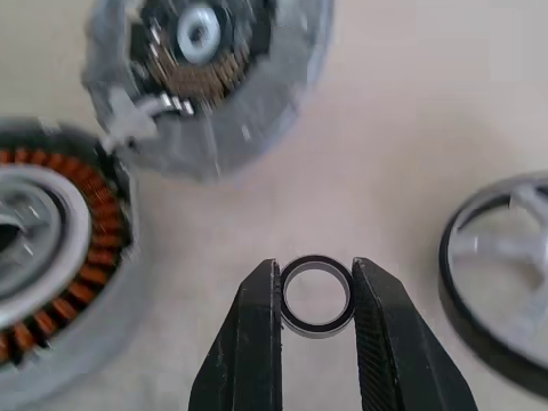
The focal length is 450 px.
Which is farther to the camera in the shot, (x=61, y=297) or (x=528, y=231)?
(x=528, y=231)

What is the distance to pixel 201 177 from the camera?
0.134m

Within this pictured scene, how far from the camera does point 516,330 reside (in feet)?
0.431

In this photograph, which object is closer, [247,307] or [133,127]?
[247,307]

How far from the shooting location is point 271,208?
0.172m

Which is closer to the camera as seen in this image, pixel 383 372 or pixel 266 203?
pixel 383 372

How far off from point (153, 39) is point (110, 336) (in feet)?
0.300

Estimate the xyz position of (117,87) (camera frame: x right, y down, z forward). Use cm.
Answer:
(-5.0, -3.7, 14.2)

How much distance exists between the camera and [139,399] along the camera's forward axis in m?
0.125

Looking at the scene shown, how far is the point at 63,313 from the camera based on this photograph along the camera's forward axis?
4.88 inches

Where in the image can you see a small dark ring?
[315, 295]

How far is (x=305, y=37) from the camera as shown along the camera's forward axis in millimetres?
122

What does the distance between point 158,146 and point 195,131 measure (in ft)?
0.044

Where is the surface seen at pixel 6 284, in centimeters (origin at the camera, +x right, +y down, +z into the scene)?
(-7.6, 2.3, 12.6)

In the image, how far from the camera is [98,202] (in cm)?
14.6

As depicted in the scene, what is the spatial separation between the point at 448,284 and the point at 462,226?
0.030m

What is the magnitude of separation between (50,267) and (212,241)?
0.174 ft

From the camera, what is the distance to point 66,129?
0.158m
